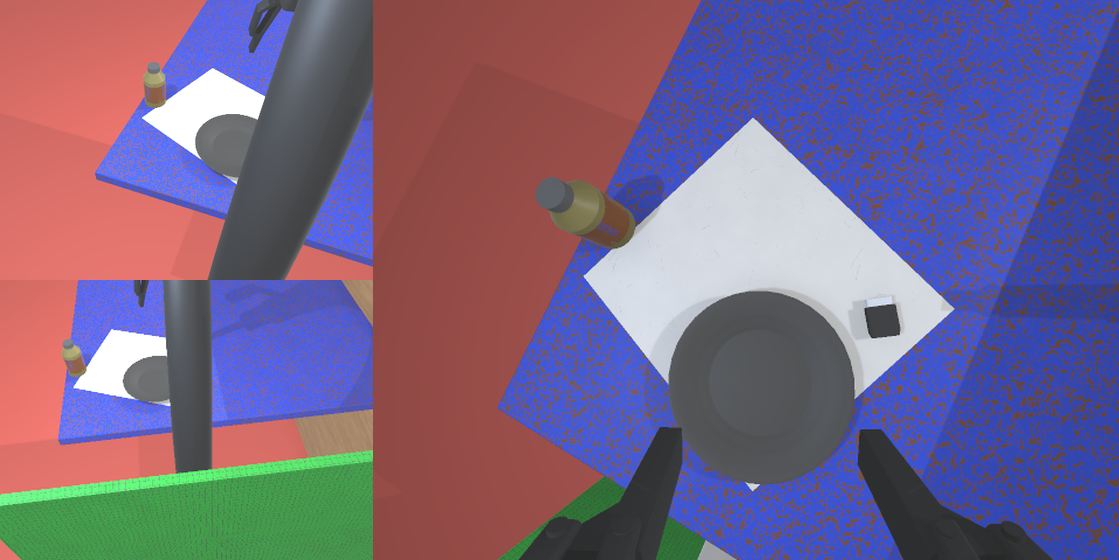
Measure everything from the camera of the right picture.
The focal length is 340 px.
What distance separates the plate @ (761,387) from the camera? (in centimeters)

Close to 36.9 cm.

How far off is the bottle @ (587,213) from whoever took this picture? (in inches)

It's about 13.2 in away.

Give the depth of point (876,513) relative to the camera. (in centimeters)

Looks like 34.1 cm.

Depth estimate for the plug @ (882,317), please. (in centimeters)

Roughly 35.4 cm from the viewpoint.

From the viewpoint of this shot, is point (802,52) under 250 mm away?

No

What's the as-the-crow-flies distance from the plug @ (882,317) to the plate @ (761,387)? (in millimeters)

Straight line: 146 mm.

